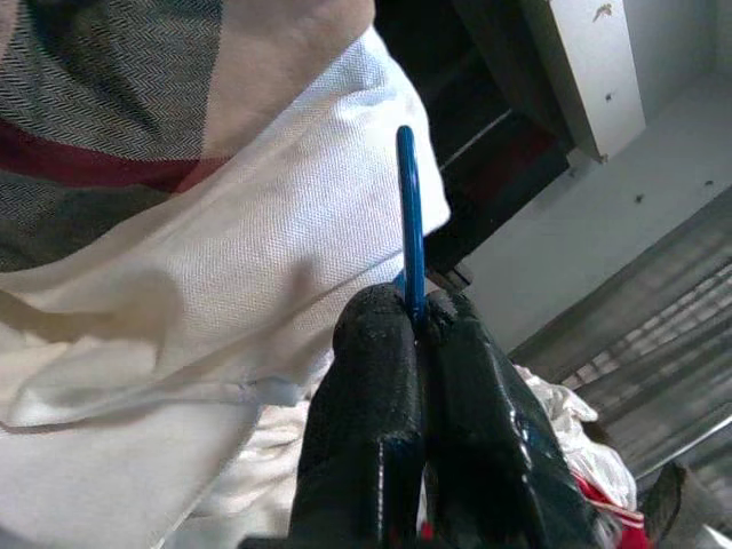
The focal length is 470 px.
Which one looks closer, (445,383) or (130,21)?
(445,383)

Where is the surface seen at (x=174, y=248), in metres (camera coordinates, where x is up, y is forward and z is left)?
(0.008, 0.132, 0.056)

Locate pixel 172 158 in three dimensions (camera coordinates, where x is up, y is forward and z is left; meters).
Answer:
(0.034, 0.135, 0.058)

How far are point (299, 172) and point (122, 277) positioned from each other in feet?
0.205

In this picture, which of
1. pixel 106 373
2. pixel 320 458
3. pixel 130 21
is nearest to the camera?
pixel 320 458

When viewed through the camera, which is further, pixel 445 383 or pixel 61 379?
pixel 61 379

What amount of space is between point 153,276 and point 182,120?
4.5 cm

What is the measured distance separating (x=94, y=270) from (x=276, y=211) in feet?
0.207

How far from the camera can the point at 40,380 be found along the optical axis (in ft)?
0.481

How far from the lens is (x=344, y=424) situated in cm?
6.2

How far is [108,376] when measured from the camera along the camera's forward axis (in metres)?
0.146

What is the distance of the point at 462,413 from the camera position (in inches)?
2.48

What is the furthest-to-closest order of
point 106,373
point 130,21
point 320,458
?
point 106,373, point 130,21, point 320,458

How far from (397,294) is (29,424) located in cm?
13.6

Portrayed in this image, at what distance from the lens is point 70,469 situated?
0.506ft

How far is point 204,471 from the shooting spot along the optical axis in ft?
0.551

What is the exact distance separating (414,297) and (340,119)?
0.070 metres

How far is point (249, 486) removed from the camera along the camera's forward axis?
23.7 cm

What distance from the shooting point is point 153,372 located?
0.143 metres

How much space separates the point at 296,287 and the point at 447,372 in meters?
0.066

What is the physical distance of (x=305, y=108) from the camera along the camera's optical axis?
5.51 inches

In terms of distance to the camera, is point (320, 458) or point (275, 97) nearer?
point (320, 458)

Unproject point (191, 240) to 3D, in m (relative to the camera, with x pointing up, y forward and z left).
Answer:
(0.010, 0.131, 0.051)
